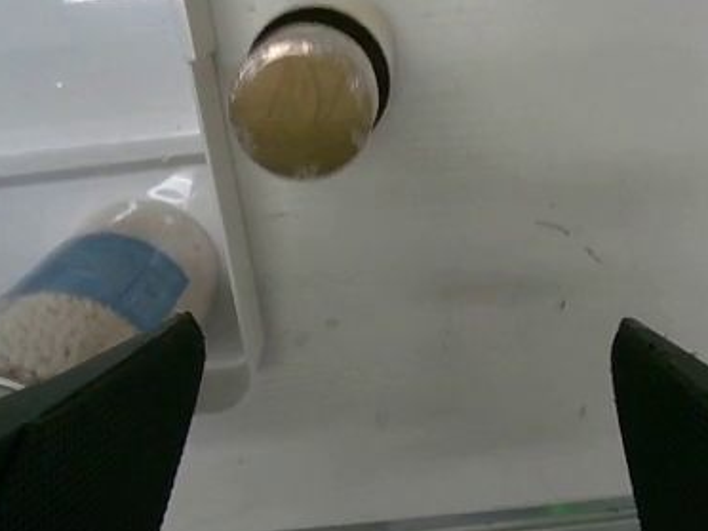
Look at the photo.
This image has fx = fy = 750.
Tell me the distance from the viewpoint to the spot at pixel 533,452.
I'd estimate 13.6 in.

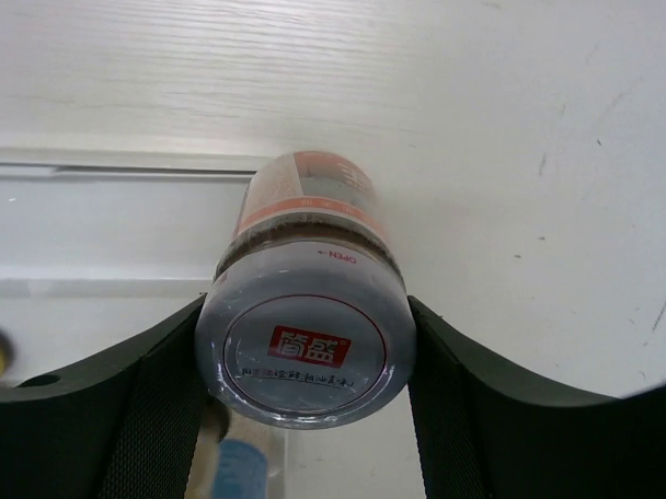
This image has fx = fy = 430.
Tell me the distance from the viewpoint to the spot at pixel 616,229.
I'd estimate 12.9 in.

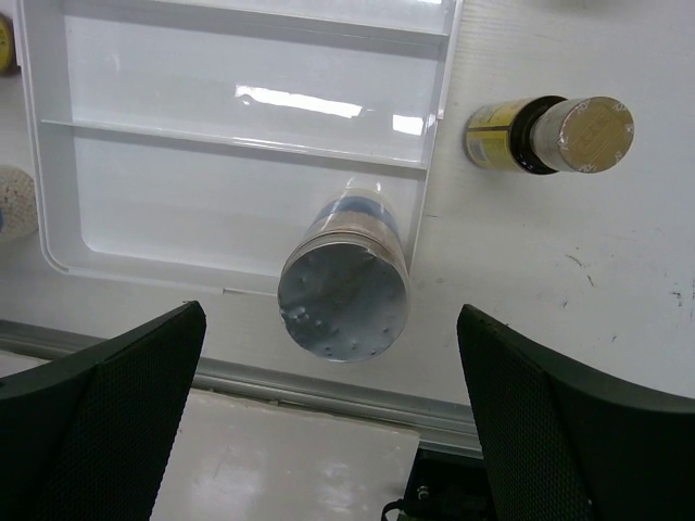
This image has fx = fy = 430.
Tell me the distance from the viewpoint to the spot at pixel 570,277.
I'd estimate 12.9 in.

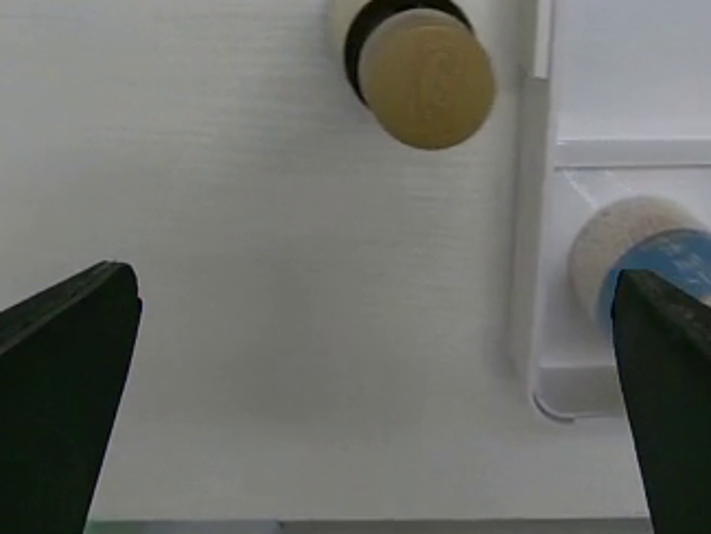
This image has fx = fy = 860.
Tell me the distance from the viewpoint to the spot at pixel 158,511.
I'd estimate 15.7 in.

